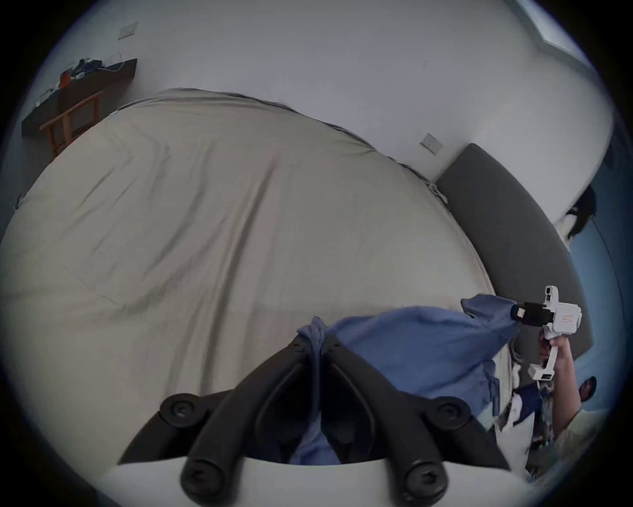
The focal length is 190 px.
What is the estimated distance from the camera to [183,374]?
5.84 inches

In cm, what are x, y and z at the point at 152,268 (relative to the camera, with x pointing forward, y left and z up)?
(19.2, 22.4, -1.9)

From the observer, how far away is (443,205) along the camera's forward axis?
1052 millimetres

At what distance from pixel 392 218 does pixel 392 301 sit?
0.989 feet

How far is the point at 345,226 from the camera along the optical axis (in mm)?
414

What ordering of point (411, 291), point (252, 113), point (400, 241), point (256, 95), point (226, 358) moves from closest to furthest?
point (226, 358) → point (411, 291) → point (400, 241) → point (252, 113) → point (256, 95)

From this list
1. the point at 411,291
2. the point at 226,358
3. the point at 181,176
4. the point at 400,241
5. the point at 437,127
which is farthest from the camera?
the point at 437,127

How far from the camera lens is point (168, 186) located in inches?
10.54

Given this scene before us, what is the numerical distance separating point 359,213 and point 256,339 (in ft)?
1.259

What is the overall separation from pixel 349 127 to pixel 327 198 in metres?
0.798

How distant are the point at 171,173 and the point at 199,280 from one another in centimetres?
25.3

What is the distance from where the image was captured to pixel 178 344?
0.539 ft

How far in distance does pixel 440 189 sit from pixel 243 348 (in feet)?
4.959

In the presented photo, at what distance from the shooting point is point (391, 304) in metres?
0.345

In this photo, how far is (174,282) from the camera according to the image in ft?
0.654

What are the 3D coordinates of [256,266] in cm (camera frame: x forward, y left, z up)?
(27.0, 8.9, -1.8)

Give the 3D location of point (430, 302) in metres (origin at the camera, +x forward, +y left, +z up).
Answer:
(0.403, -0.283, -0.120)

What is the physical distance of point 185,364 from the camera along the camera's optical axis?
0.156 m

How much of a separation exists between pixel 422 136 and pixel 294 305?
130.5cm

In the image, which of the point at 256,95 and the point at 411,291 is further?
the point at 256,95

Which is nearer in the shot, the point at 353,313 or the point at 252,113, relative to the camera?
the point at 353,313

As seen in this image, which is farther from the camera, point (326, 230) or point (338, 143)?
point (338, 143)

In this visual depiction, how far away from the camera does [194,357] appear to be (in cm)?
16.6
